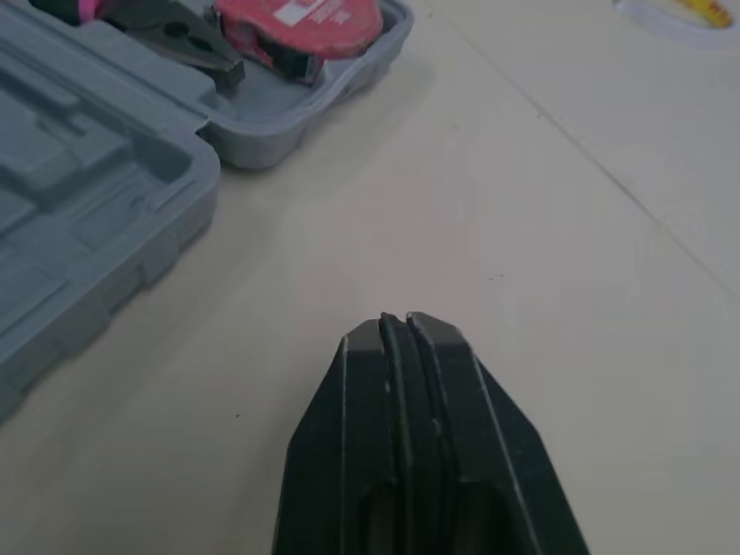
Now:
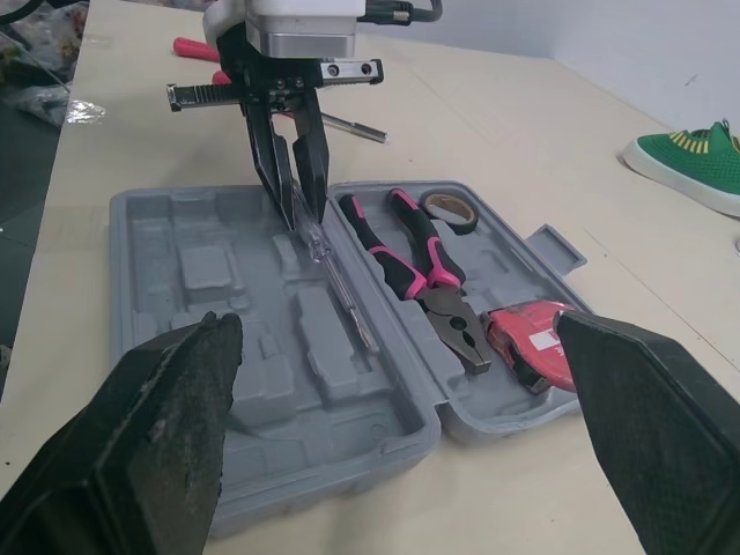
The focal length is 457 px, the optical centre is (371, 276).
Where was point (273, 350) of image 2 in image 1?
out of view
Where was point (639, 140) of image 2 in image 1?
out of view
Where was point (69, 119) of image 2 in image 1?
out of view
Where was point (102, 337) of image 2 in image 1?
out of view
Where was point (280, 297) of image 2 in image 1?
out of view
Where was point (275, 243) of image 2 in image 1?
out of view
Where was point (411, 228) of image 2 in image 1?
out of view
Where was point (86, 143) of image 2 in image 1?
out of view
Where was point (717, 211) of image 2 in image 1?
out of view
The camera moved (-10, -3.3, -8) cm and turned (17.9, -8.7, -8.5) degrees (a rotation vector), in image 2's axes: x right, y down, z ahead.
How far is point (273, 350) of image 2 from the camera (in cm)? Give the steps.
Match in image 1: out of view, so can't triangulate
Depth ~ 20.7 cm
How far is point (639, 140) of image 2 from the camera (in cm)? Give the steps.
Match in image 1: out of view, so can't triangulate
Depth ~ 52.9 cm
